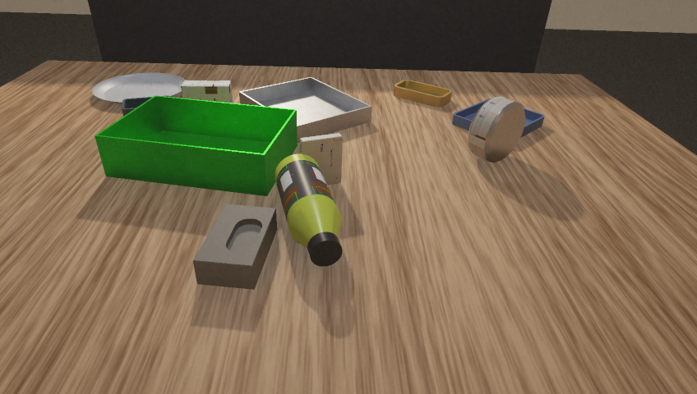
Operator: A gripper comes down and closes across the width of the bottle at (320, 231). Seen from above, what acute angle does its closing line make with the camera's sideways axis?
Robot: 17°
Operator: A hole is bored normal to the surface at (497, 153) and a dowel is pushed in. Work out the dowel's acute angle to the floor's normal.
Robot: 90°
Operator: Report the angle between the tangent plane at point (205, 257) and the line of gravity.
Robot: 89°
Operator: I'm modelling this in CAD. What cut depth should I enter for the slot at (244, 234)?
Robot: 0.007 metres
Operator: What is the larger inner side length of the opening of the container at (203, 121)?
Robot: 0.201 metres
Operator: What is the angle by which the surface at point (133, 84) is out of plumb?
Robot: 88°
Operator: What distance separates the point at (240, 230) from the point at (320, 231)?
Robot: 0.085 metres
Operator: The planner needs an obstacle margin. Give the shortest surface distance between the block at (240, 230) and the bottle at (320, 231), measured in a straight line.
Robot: 0.008 metres
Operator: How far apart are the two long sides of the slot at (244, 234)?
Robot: 0.026 metres
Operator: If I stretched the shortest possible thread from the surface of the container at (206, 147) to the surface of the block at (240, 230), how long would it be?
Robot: 0.063 metres
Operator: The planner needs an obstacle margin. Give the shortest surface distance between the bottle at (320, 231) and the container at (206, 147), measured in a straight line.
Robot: 0.010 metres
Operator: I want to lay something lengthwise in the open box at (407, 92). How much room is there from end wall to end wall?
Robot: 0.089 metres
